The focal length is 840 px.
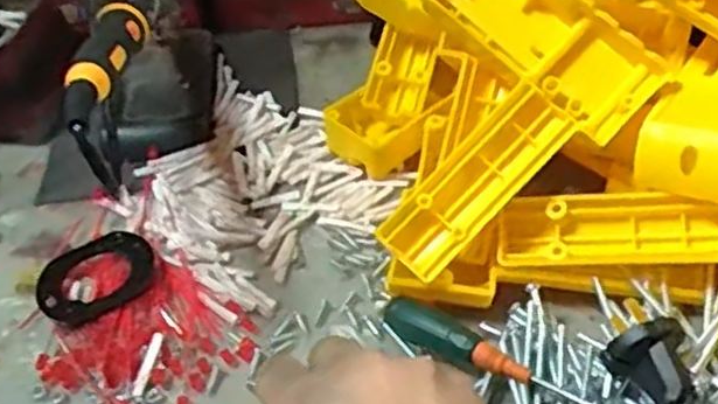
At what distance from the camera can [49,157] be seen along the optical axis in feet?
1.61

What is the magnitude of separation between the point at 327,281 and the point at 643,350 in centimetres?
15.7

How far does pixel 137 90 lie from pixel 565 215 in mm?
276

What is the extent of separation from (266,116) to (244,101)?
0.055 feet

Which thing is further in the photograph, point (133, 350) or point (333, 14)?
point (333, 14)

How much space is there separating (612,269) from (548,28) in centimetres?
11.9

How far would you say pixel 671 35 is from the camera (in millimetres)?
407

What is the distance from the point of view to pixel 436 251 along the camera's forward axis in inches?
14.58

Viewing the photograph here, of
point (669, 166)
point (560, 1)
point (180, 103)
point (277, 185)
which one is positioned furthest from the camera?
point (180, 103)

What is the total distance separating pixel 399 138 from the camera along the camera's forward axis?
17.56 inches

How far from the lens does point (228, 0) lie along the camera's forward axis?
1.845ft

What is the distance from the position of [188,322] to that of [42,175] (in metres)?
0.16

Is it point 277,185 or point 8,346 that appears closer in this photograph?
point 8,346

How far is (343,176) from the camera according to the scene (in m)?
0.46

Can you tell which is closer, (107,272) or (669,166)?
(669,166)

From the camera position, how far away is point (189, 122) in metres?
0.47

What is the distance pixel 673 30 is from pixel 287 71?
0.736 ft

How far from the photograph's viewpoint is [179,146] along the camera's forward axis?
47.2 centimetres

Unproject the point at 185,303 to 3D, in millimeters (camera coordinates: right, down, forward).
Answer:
(-84, 49, 403)

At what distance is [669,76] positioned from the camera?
37.6 cm

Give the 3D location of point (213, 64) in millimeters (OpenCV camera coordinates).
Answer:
(-92, -86, 529)

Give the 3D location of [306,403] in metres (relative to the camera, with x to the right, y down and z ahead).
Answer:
(-0.017, 0.064, 0.267)

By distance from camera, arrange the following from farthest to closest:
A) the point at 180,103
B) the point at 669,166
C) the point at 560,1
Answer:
1. the point at 180,103
2. the point at 560,1
3. the point at 669,166
